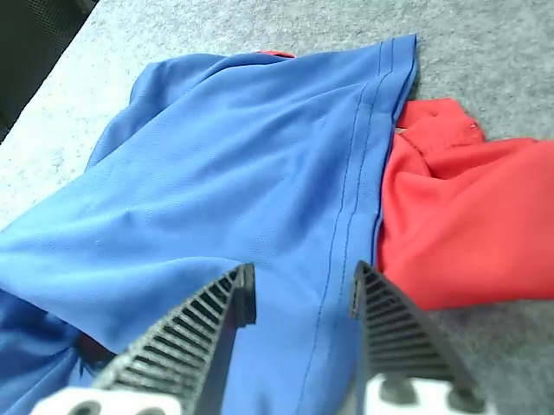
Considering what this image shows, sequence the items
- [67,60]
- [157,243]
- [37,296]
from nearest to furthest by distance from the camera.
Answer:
[37,296] < [157,243] < [67,60]

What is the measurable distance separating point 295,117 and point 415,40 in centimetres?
8.4

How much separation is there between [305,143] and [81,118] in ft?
0.73

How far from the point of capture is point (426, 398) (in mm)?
64

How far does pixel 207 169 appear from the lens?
0.687ft

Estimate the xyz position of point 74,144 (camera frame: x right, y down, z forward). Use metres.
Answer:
(-0.162, -0.051, 0.315)

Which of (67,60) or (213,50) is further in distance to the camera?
(67,60)

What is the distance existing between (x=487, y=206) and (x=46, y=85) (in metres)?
0.40

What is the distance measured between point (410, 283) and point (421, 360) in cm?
8.0

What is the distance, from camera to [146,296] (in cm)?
17.0

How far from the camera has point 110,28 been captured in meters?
0.38

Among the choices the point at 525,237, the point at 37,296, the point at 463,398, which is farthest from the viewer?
the point at 37,296

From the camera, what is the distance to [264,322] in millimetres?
164

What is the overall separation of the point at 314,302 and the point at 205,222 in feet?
0.24

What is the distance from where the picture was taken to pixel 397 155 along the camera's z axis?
0.18 metres

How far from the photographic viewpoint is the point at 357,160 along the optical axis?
186 mm

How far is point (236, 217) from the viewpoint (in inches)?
7.69

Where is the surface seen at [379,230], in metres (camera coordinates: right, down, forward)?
(0.044, 0.009, 0.167)

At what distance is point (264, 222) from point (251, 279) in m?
0.07

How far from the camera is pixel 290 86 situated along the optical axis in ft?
0.75

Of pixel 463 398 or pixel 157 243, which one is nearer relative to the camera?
pixel 463 398

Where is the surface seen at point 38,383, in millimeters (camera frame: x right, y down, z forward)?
(-106, 78, 175)

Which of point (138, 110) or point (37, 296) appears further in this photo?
point (138, 110)
